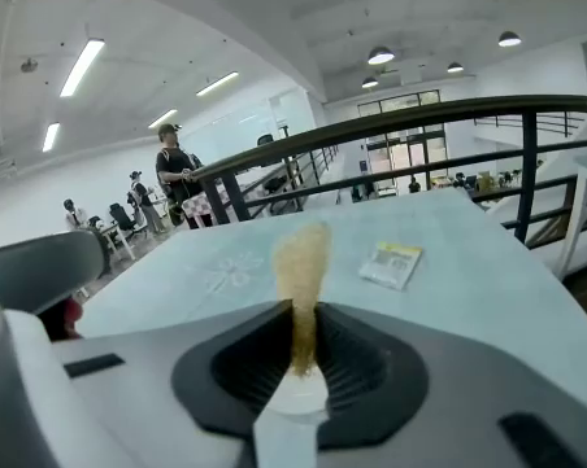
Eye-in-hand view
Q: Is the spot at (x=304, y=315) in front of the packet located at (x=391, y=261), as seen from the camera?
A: yes
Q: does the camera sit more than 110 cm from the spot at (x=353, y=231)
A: no
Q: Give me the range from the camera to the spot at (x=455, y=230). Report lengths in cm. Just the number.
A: 32.5
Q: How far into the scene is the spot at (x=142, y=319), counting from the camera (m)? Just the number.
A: 0.386
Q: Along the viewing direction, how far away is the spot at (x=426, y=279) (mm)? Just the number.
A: 266
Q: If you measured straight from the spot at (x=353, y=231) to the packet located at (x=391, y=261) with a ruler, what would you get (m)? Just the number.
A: 0.150
